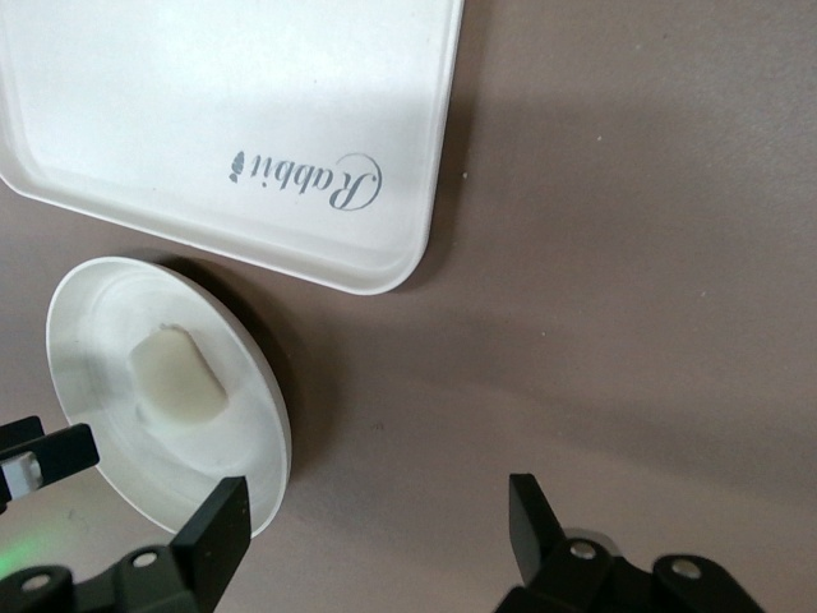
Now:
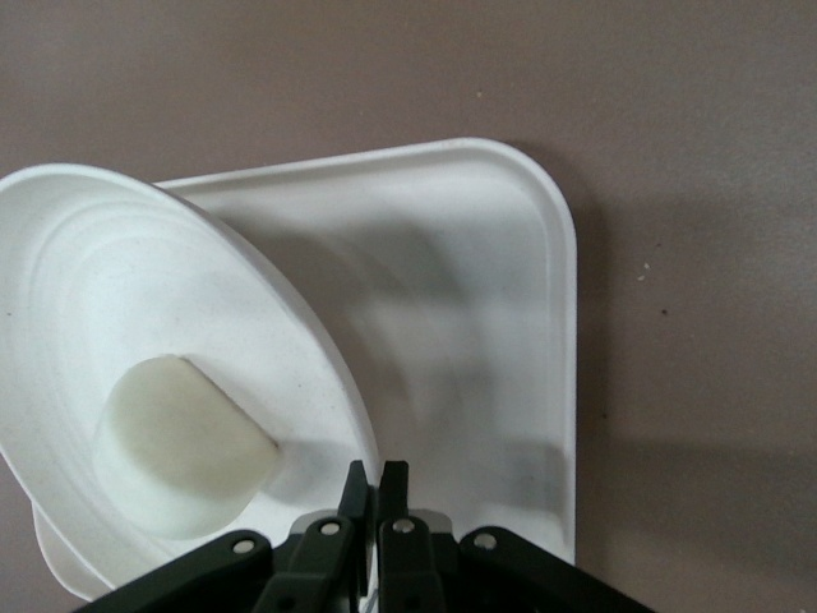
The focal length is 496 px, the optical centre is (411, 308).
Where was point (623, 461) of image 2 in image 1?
[503, 19]
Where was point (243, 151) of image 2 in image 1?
out of view
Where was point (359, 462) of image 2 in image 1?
on the gripper
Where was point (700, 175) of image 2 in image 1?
out of view
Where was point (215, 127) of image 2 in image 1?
out of view
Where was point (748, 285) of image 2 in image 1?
out of view
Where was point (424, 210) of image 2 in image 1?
out of view
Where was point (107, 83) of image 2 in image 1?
out of view
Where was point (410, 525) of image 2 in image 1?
on the gripper
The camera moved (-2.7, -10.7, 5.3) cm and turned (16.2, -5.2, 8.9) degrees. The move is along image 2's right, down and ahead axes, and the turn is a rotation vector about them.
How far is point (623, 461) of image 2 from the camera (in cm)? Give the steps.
Match in image 1: (503, 19)
Lens distortion: small
With the camera's turn undone = (503, 19) rotated by (-16.2, 5.2, -8.9) degrees = (506, 168)
Shift in y = 168 - 461 = -293 px
Pixels from centre = 168 - 308 = -140 px
Depth = (focal length * move down - pixels from centre * move ahead) / shift = (496 * (-10.7) - (-140) * 5.3) / (-293) = (-5307.2 - (-742)) / (-293) = -4565.2 / (-293) = 15.6 cm
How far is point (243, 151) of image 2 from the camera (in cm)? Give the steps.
Match in image 1: out of view, so can't triangulate
Estimated depth: about 20.5 cm
